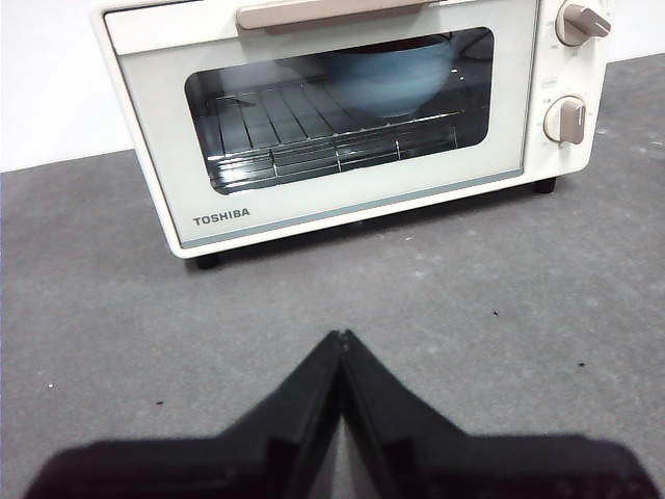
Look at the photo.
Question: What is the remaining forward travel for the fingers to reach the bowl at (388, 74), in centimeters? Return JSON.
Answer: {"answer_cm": 25.9}

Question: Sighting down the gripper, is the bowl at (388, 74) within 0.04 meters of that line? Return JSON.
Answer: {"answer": false}

